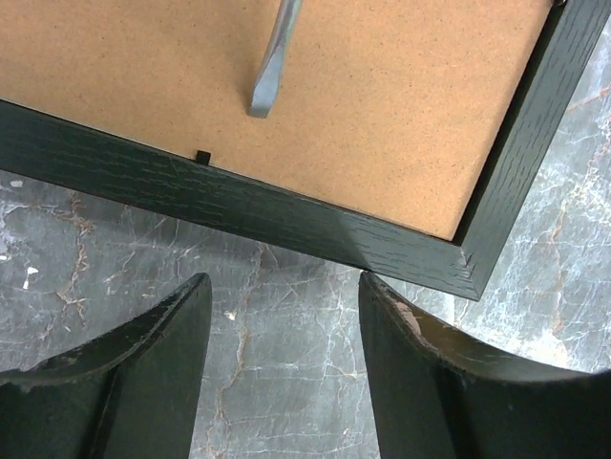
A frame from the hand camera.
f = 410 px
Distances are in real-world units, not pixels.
Q1. How far is it from the spot at [597, 353] over to the spot at [233, 188]?
A1. That's roughly 20.6 cm.

Q2. From the spot at [438, 412], how far is the spot at [340, 375]?
A2. The distance is about 11.8 cm.

Q3. Tell me how far into the scene the spot at [586, 32] sits, measured from the camera.
A3. Roughly 14.2 cm.

Q4. Is the spot at [438, 412] less than 3.2 cm away from where the picture was taken?
A4. no

Q5. distance between the spot at [586, 32] and the spot at [455, 345]?
A5. approx 12.5 cm

Q6. the depth at the spot at [213, 207]?
A6. Depth: 13.0 cm.

Q7. Which is the more faraway one, the spot at [340, 375] or the spot at [455, 345]?
A7. The spot at [340, 375] is farther.

